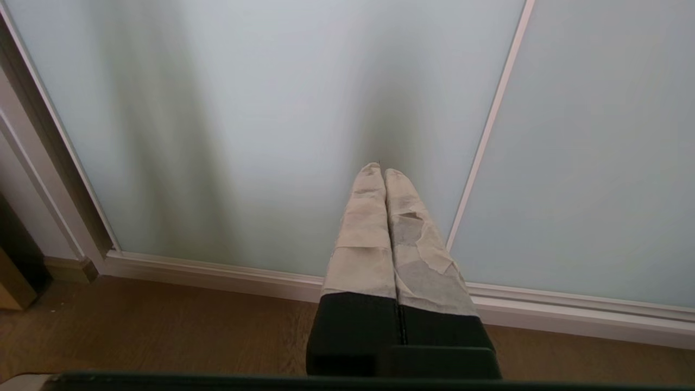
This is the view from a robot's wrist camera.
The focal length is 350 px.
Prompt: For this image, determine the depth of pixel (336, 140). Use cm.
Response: ~65.8cm

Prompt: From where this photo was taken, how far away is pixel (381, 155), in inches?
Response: ~26.2in

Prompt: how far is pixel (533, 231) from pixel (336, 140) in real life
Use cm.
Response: ~46.6cm

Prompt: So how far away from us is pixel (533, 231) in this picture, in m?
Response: ~0.751m

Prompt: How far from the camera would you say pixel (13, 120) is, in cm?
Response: ~67.8cm

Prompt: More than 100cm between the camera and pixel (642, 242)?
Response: no

